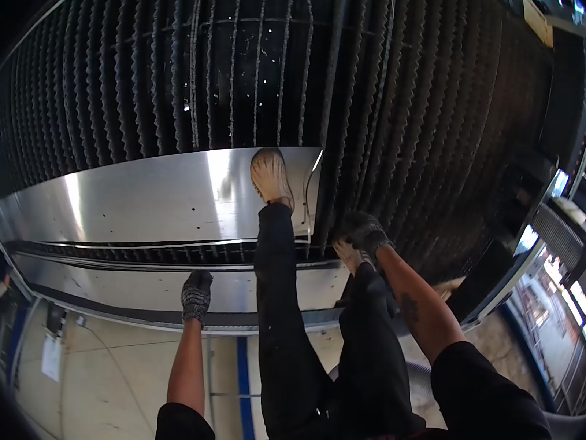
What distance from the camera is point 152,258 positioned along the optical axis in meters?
1.03

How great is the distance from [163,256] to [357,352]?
3.343 feet

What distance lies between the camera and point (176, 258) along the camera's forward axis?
104.8 centimetres

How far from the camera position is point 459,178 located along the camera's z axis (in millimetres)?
965

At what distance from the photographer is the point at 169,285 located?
108.3cm

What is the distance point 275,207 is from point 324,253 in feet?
1.61

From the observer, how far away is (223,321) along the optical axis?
156.8 centimetres

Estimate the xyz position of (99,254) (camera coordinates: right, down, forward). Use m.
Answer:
(-1.160, 0.206, 0.968)

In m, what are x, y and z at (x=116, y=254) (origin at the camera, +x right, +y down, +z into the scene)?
(-1.008, 0.198, 0.984)

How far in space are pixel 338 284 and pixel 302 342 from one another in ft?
2.73

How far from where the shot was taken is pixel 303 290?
4.308 ft

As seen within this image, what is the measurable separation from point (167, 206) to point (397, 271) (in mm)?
863

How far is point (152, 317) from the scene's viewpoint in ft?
4.63

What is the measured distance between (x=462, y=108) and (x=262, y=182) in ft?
3.02

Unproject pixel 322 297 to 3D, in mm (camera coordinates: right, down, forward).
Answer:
(177, 472, 1321)

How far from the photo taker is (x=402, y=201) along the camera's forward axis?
985 millimetres

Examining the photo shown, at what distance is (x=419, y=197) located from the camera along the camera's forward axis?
0.99 meters

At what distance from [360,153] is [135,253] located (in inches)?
48.29
